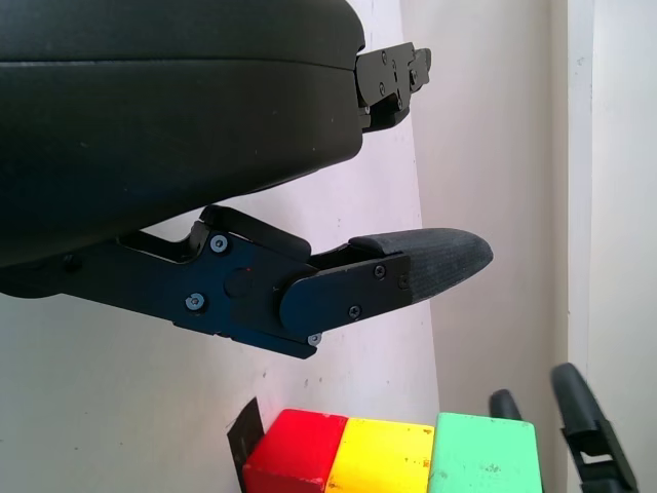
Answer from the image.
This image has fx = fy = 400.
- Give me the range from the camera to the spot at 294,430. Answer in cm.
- 19.2 cm from the camera.
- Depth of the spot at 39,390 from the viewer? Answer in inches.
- Approximately 4.2 in.
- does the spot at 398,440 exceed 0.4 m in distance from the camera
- No.
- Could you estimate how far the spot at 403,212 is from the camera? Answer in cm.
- The depth is 39.7 cm.
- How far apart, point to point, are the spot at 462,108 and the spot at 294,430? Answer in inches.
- Around 13.9 in, point to point.
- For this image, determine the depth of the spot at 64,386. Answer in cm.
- That's 11.1 cm.
